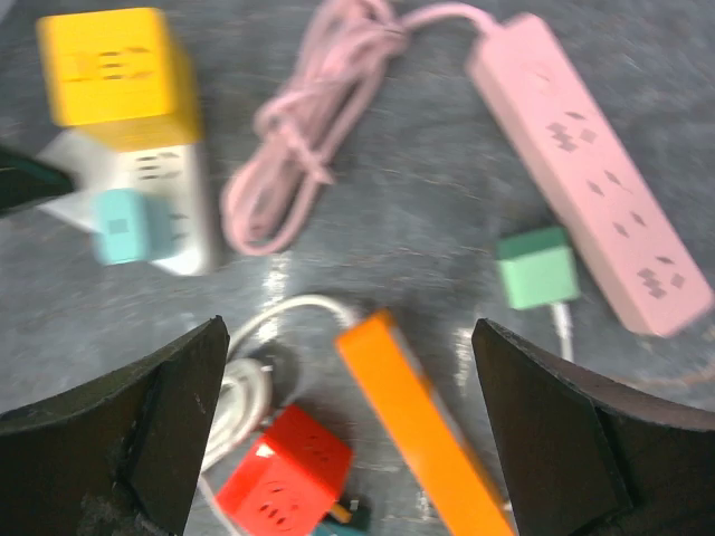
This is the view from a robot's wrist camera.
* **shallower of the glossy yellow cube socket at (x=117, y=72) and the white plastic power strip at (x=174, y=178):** the glossy yellow cube socket
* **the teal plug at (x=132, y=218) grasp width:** 4.4 centimeters
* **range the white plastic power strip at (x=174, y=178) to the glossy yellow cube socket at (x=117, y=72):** 7.6 centimeters
